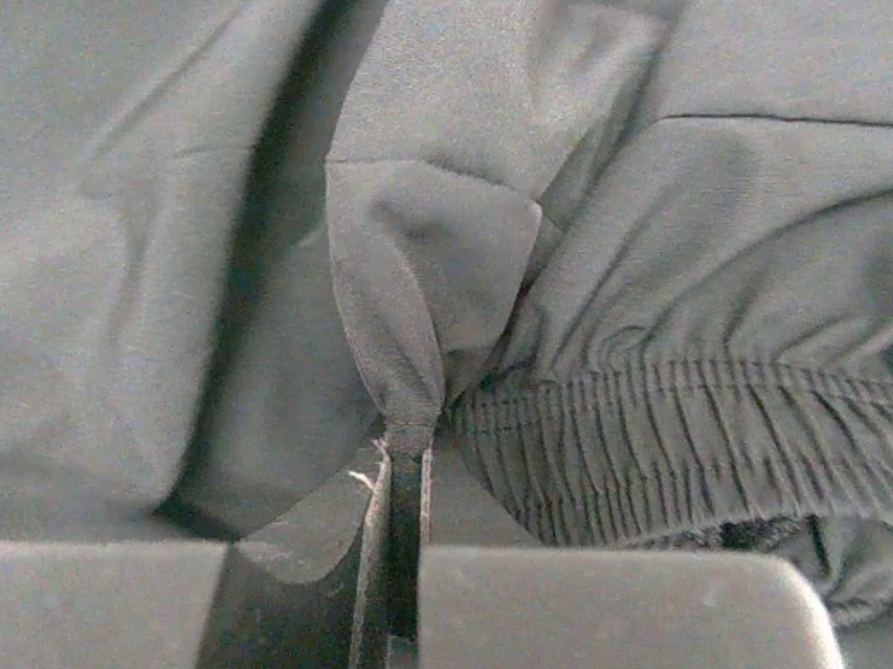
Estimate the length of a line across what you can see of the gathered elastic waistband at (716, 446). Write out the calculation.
Actual span ~ 3.5 cm
Opposite edges: (710, 528), (723, 361)
Span in the image = sqrt((723 - 710)**2 + (528 - 361)**2) = 168 px
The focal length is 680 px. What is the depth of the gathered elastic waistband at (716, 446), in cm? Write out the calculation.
Depth = focal length * actual span / span in the image = 680 * 3.5 / 168 = 14.2 cm
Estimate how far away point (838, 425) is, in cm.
14.0
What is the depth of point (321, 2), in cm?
16.7
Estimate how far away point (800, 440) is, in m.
0.138
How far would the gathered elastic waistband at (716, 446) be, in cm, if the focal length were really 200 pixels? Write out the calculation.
Depth = focal length * actual span / span in the image = 200 * 3.5 / 168 = 4.2 cm
